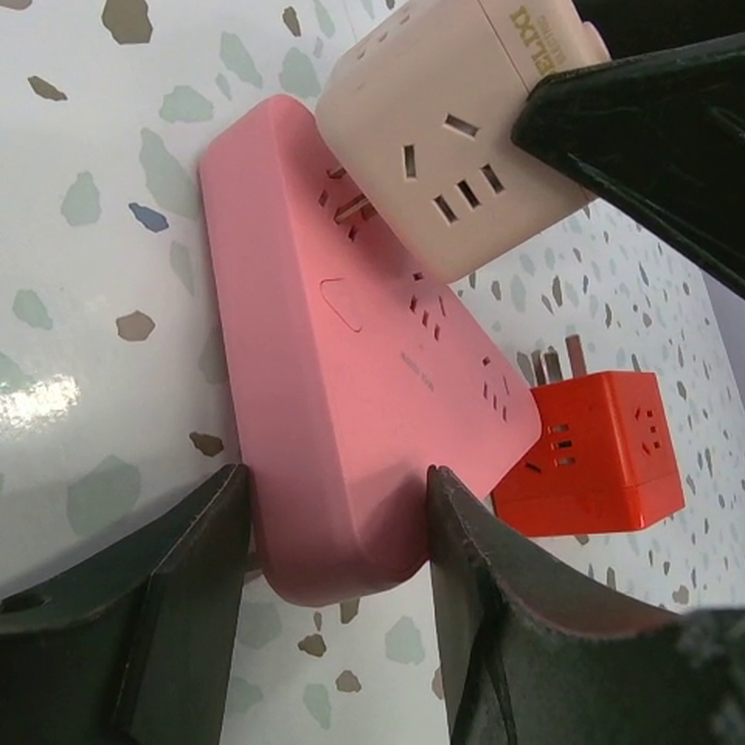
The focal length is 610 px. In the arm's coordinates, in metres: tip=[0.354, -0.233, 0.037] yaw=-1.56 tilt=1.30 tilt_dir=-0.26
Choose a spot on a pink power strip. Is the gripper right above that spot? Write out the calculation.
Pink power strip: pixel (368, 381)
Spot straight below the gripper: (336, 477)
Error right in the picture ≈ 0.001 m
Error up in the picture ≈ 0.023 m
Picture right, in the arm's axes = (cos(yaw), sin(yaw)) = (cos(-1.56), sin(-1.56)) = (0.011, -1.000)
Picture up, in the arm's axes = (-sin(yaw), cos(yaw)) = (1.000, 0.011)
Move = error right × picture right + error up × picture up = 0.001 × (0.011, -1.000) + 0.023 × (1.000, 0.011) = (0.023, -0.001) m
Goal = tip + move = (0.354, -0.233) + (0.023, -0.001) = (0.377, -0.234) m
Length of the move = √(0.023² + (-0.001)²) = 0.023 m
Lined up (within 0.02 m)? 0.023 ≥ 0.02, so no
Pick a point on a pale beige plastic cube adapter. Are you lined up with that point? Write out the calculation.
Pale beige plastic cube adapter: pixel (419, 104)
Spot straight below the gripper: (336, 477)
Error right in the picture ≈ -0.018 m (as if seen from straight overhead; perspective puts the point's pixel right of the landing spot)
Error up in the picture ≈ 0.072 m
Picture right, in the arm's axes = (cos(yaw), sin(yaw)) = (cos(-1.56), sin(-1.56)) = (0.011, -1.000)
Picture up, in the arm's axes = (-sin(yaw), cos(yaw)) = (1.000, 0.011)
Move = error right × picture right + error up × picture up = -0.018 × (0.011, -1.000) + 0.072 × (1.000, 0.011) = (0.072, 0.019) m
Goal = tip + move = (0.354, -0.233) + (0.072, 0.019) = (0.426, -0.214) m
Length of the move = √(0.072² + 0.019²) = 0.074 m
Lined up (within 0.02 m)? 0.074 ≥ 0.02, so no
